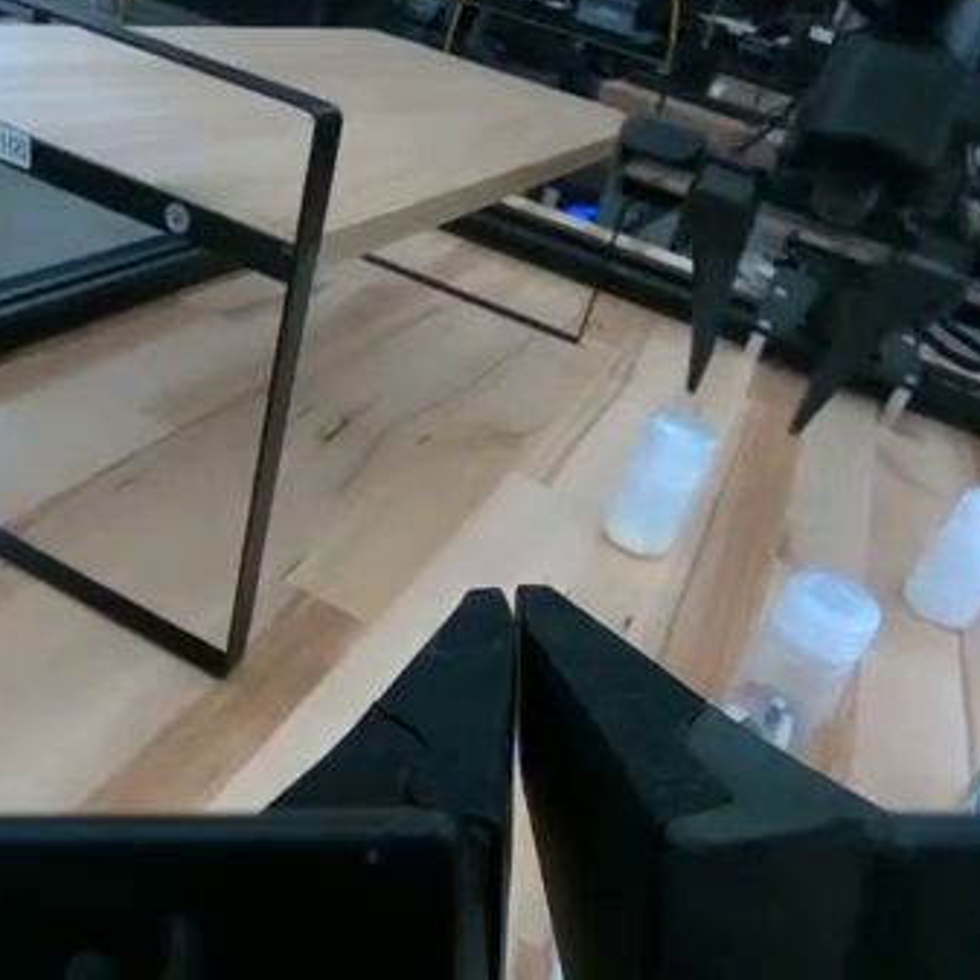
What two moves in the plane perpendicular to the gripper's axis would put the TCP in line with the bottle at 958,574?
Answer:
right by 23.7 cm; down by 13.9 cm
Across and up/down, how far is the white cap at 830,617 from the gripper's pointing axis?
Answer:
right by 12.7 cm; down by 10.0 cm
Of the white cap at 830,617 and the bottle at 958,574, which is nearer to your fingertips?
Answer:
white cap
